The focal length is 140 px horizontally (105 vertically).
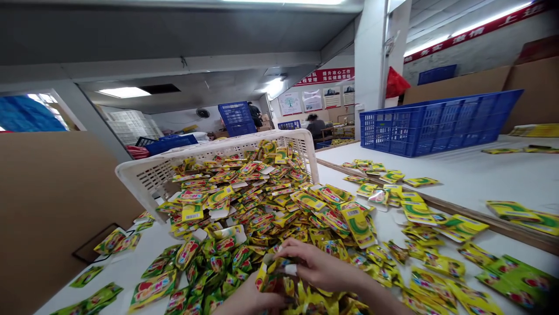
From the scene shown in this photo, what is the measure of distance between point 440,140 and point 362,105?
1.074m

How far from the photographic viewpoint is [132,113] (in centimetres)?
365.0

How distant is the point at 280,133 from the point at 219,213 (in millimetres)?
413

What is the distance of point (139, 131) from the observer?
147.99 inches

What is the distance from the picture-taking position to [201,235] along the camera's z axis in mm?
449

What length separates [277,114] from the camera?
5126mm

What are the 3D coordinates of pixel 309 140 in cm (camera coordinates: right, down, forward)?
(13.4, -8.2, 50.9)

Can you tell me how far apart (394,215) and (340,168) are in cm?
43.4

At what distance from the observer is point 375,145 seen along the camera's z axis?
3.905ft

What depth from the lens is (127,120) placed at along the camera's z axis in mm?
3703

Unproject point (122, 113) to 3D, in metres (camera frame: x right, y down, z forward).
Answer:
(-3.994, -1.520, 3.616)

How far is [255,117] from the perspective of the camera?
4.522 meters

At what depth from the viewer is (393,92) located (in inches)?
59.31

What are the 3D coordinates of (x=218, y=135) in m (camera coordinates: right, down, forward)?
(-2.386, -1.281, 5.953)

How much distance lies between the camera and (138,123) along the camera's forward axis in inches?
150.24
